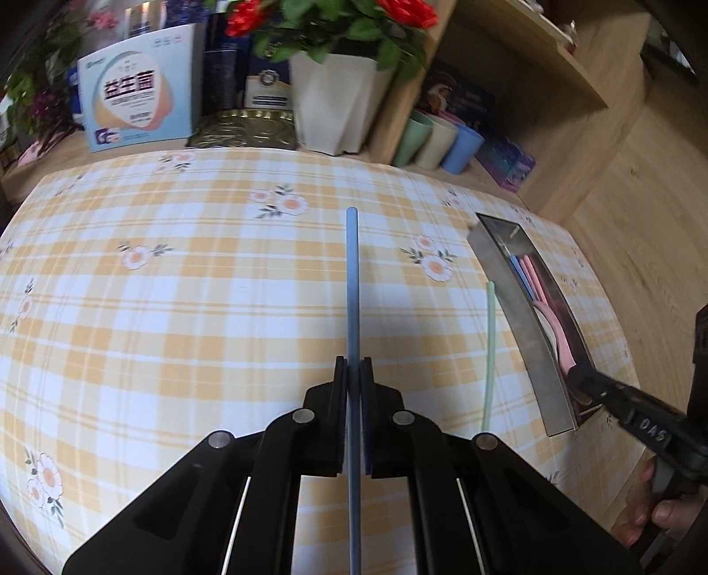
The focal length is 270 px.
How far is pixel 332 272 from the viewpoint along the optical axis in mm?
245

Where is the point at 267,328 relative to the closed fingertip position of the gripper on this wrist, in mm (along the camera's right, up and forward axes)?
(-64, 8, 68)

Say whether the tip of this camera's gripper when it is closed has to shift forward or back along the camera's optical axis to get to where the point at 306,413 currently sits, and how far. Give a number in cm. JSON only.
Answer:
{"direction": "back", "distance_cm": 5.2}

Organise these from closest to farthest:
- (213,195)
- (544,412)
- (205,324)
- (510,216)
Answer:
(205,324) → (544,412) → (213,195) → (510,216)

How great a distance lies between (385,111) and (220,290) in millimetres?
375

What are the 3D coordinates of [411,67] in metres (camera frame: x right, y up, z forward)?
(0.074, 0.279, 0.242)

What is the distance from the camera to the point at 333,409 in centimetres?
8.3

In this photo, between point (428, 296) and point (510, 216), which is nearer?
point (428, 296)

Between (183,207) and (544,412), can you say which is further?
(183,207)

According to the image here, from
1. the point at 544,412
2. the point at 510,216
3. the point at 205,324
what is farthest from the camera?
the point at 510,216

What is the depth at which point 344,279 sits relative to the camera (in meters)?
0.24

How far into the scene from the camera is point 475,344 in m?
0.24

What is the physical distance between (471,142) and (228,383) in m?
0.56

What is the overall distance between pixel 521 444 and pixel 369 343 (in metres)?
0.18

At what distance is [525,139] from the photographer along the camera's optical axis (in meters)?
0.52

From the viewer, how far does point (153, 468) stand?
0.12 metres

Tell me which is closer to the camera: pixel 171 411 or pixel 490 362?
pixel 171 411

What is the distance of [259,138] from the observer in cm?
41.7

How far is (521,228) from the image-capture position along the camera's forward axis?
1.086 ft

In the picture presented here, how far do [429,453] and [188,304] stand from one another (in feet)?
0.66

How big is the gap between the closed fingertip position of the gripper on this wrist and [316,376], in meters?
0.07

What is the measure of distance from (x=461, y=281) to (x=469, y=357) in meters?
0.09

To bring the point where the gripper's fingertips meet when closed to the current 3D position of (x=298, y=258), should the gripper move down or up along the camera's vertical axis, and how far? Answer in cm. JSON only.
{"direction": "up", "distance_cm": 6.7}

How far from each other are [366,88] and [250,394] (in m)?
0.40

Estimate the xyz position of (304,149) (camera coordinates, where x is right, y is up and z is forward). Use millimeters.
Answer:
(-82, 252, 422)

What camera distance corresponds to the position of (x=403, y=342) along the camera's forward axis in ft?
0.73

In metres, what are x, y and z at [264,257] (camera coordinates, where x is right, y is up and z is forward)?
(-0.079, 0.033, 0.236)
